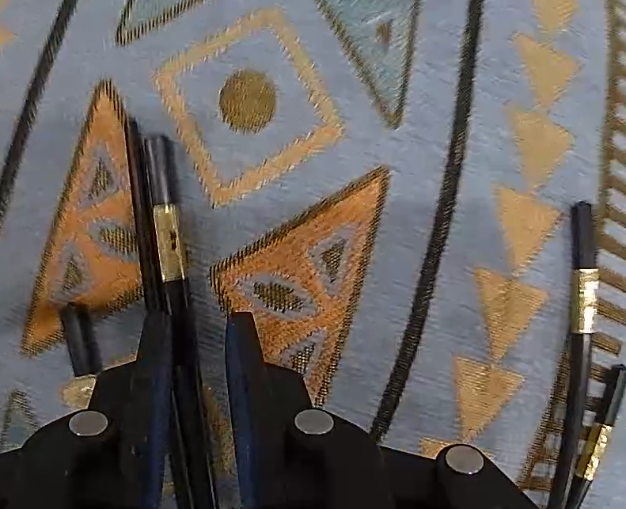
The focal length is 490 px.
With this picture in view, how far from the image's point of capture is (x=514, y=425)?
0.479 feet

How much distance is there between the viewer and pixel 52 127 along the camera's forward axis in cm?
12.7

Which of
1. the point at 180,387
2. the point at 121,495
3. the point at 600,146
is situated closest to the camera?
the point at 121,495

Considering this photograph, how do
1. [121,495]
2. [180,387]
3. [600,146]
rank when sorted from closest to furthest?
[121,495], [180,387], [600,146]

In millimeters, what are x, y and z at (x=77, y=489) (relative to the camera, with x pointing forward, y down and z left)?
(63, 38, 34)

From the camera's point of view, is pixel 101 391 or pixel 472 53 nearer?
pixel 101 391

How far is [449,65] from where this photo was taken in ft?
0.470

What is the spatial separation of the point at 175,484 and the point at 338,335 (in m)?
0.064

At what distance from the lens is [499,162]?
145mm

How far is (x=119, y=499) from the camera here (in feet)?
0.215

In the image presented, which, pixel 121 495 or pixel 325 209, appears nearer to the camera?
pixel 121 495

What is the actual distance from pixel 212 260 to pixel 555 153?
0.117 m

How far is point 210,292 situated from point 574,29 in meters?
0.159

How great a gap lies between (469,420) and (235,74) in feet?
0.421

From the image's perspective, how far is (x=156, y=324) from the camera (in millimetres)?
109

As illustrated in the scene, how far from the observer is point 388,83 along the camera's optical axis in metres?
0.141

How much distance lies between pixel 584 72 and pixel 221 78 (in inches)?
5.14

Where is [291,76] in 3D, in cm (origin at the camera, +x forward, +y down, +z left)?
(13.7, -5.2, 0.5)

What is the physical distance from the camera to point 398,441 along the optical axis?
0.462 ft

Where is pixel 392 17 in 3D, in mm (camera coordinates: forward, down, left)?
(141, -73, -29)

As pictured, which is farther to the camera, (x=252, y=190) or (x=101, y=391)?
(x=252, y=190)

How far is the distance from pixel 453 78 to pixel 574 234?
0.065 m

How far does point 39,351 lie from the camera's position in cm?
12.7
